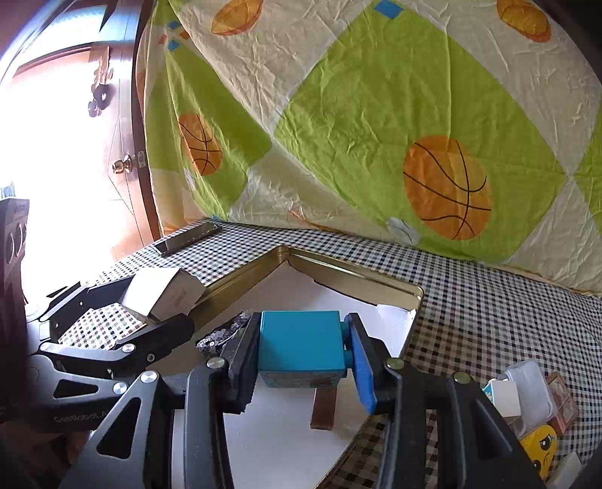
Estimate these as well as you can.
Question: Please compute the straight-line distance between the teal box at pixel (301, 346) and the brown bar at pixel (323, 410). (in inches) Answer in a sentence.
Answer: The distance from the teal box at pixel (301, 346) to the brown bar at pixel (323, 410) is 3.2 in.

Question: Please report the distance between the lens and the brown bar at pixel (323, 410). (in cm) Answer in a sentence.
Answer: The distance from the camera to the brown bar at pixel (323, 410) is 13.7 cm.

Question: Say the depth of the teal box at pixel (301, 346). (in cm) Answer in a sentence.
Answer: The estimated depth of the teal box at pixel (301, 346) from the camera is 9.6 cm.

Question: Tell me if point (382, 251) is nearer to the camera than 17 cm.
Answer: No

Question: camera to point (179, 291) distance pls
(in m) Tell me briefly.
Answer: The depth of point (179, 291) is 0.128 m.

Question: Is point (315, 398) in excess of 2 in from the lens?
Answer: Yes

